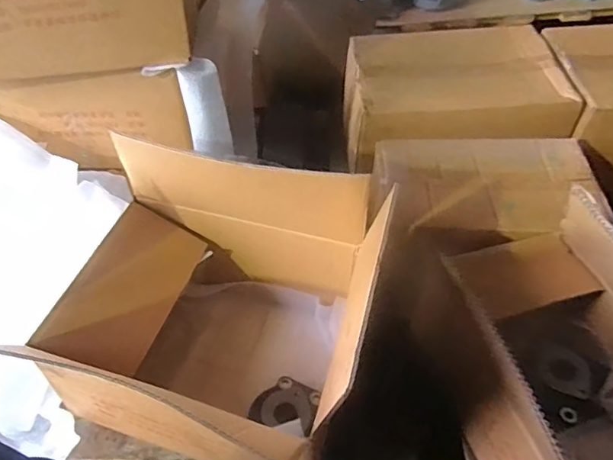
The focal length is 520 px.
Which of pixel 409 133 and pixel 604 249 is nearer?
pixel 604 249

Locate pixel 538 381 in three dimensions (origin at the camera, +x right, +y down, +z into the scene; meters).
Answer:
(0.326, 0.216, 0.807)

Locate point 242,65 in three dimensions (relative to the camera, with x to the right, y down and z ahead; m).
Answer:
(-0.125, -0.308, 0.959)

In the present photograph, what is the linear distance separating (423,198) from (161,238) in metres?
0.416

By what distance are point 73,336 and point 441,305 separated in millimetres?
530

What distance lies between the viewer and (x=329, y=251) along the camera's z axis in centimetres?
75.3

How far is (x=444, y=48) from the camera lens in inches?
42.86

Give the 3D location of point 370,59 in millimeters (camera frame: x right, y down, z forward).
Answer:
(122, -346, 1070)

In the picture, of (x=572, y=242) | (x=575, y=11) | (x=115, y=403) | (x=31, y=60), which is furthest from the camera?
(x=575, y=11)

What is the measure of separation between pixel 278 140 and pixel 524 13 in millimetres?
972

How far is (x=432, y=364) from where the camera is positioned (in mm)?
810

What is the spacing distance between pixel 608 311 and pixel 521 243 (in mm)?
134

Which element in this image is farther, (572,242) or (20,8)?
(572,242)

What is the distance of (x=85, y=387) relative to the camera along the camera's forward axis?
64.8cm

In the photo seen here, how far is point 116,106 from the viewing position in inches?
31.97

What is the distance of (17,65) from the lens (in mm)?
715

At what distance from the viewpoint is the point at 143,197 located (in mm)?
785

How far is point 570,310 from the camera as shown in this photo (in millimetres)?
823

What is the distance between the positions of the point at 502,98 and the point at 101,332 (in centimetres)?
81.8

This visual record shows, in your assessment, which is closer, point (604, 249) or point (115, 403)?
point (115, 403)

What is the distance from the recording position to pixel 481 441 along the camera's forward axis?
0.726 meters

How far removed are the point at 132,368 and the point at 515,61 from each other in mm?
898

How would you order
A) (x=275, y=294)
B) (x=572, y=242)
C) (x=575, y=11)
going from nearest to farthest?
(x=572, y=242) → (x=275, y=294) → (x=575, y=11)
